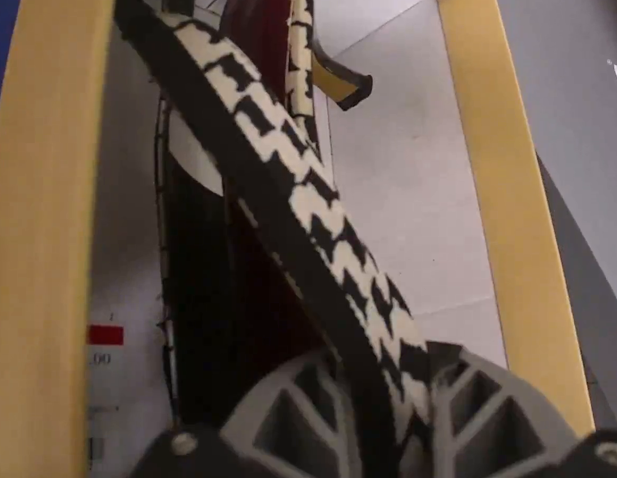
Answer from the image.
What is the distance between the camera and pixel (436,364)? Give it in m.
0.104 m
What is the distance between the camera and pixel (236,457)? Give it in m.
0.079 m
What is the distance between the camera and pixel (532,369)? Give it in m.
0.161 m
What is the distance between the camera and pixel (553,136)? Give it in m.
0.230 m
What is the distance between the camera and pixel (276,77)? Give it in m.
0.155 m
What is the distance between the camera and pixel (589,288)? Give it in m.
0.224 m
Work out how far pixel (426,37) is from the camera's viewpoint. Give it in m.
0.212 m
